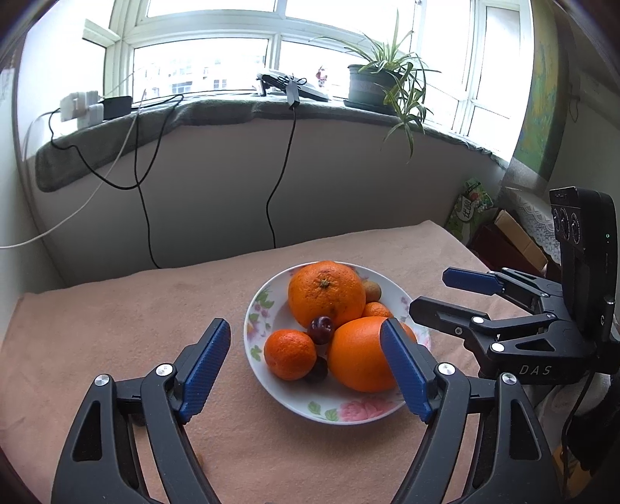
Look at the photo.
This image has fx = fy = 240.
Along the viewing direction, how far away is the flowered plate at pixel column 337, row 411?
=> The estimated depth of the flowered plate at pixel column 337, row 411 from the camera is 153 millimetres.
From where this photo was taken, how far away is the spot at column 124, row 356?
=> The camera's distance to the spot at column 124, row 356 comes out to 174 millimetres.
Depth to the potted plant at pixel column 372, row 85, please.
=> The camera's distance to the potted plant at pixel column 372, row 85 comes out to 423 millimetres.
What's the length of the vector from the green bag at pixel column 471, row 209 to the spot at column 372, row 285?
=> distance from the green bag at pixel column 471, row 209 to the spot at column 372, row 285 is roughly 700 millimetres
